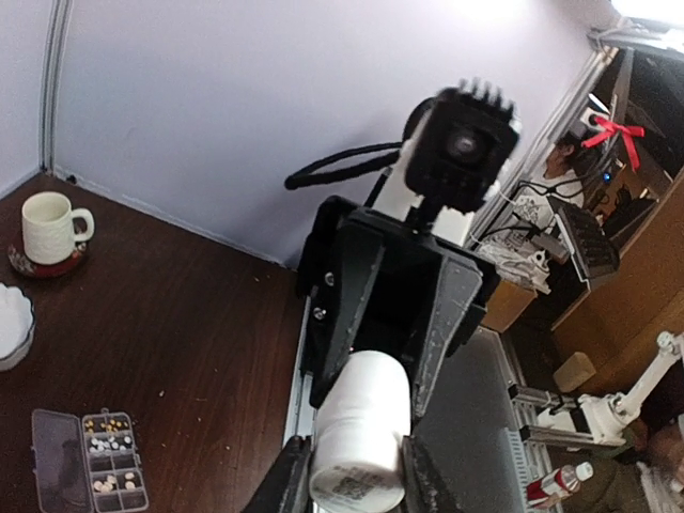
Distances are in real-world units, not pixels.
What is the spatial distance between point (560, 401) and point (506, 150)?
35.12 inches

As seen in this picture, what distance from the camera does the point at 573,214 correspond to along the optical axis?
603mm

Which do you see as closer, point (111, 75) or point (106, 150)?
point (111, 75)

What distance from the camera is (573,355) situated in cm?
224.8

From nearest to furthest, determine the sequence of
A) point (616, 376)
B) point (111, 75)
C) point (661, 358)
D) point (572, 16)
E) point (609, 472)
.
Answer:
point (572, 16), point (111, 75), point (661, 358), point (609, 472), point (616, 376)

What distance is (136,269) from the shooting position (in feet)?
1.847

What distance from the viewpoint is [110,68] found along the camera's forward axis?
0.550 m

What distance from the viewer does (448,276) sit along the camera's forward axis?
0.152m

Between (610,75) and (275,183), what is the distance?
28.67 inches

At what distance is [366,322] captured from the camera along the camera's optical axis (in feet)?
0.623

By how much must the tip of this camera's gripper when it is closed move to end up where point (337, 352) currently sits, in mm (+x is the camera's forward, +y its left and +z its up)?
(28, 6, 24)

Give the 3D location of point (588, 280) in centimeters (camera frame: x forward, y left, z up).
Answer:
(54.2, -41.7, -2.4)

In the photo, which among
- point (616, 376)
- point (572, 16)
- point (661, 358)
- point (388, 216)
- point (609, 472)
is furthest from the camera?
point (616, 376)

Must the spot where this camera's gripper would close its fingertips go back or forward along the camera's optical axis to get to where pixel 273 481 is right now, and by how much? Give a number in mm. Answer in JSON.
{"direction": "back", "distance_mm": 25}

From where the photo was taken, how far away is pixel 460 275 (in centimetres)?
15.5

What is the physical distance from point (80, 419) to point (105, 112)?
619 millimetres

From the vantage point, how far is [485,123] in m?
0.117

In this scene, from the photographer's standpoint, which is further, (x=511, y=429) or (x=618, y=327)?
(x=618, y=327)

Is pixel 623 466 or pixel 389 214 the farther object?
pixel 623 466

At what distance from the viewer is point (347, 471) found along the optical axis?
7.6cm

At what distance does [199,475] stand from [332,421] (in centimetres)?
40.4

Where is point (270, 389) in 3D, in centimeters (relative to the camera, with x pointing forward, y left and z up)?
(52.2, 12.5, -18.9)

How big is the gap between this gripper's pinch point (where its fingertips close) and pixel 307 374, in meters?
0.502

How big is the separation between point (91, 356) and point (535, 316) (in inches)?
123.10

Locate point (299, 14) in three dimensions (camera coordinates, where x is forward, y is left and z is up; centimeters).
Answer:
(51.3, 9.1, 43.5)

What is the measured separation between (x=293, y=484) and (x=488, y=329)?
933mm

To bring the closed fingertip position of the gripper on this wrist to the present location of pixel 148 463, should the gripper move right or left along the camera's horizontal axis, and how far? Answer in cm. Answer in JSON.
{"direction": "left", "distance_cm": 25.4}
